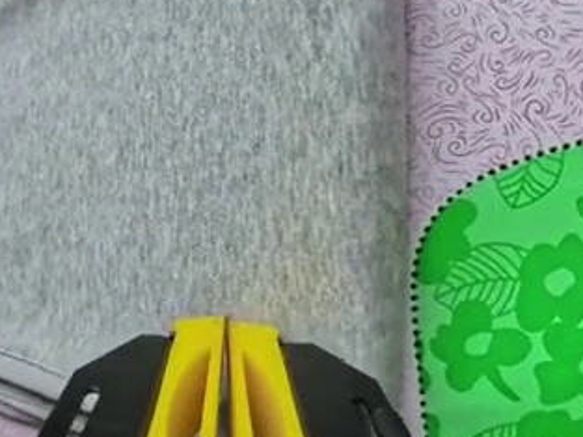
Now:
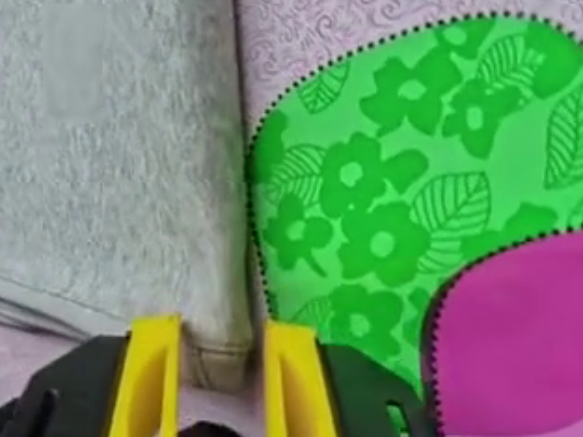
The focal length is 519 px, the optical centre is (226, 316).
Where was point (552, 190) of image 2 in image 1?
out of view
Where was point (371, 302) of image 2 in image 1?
[573, 430]
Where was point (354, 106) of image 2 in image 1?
[569, 205]
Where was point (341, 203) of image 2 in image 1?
[544, 314]
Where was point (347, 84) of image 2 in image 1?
[561, 180]
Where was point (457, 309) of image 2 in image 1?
out of view
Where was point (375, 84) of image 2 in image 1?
out of view
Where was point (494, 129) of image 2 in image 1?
out of view
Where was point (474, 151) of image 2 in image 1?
out of view
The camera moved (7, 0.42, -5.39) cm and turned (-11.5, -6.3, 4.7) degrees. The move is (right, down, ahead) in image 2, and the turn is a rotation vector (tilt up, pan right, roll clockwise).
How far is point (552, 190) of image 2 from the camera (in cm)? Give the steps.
In image 1: out of view, so can't triangulate
Estimated depth: about 13.1 cm
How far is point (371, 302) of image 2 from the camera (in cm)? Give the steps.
In image 1: (573, 430)
Lens distortion: too large to triangulate
Estimated depth: about 18.2 cm
